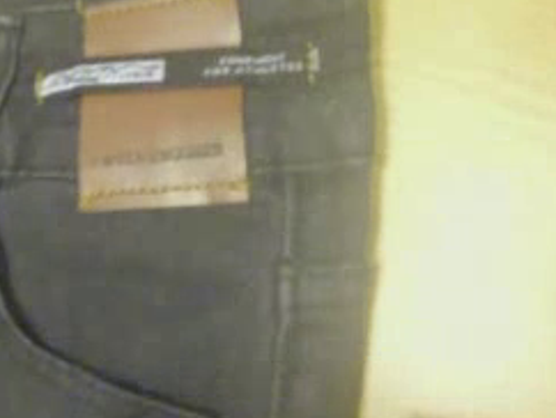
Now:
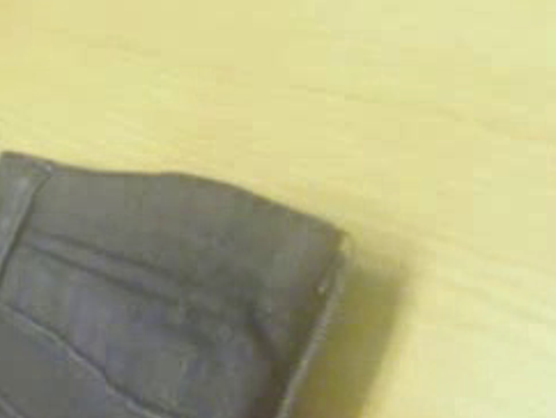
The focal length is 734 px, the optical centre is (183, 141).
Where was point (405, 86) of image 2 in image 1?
out of view
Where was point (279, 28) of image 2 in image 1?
out of view
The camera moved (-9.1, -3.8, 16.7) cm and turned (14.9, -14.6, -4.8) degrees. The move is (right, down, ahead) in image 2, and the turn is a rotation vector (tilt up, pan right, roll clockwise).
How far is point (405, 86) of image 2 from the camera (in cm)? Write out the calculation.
Match in image 1: out of view, so can't triangulate
Estimated depth ≈ 18.2 cm
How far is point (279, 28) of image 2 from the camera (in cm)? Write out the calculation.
Match in image 1: out of view, so can't triangulate
Estimated depth ≈ 22.7 cm
